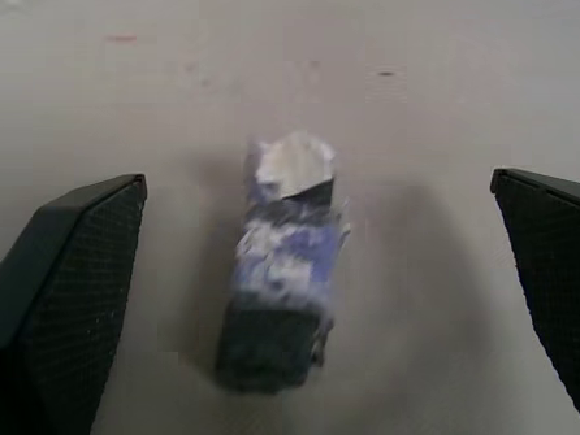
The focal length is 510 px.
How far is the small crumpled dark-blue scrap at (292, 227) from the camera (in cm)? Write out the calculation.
Physical size: about 4.6 cm
Edge pixels: (266, 393), (308, 135)
Size in the image = sqrt((308 - 266)^2 + (393 - 135)^2) = 261 px
Distance = focal length * physical size / size in the image = 510 * 4.6 / 261 = 9.0 cm
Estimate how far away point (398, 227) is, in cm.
11.0
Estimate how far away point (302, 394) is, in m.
0.09
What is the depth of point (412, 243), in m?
0.11
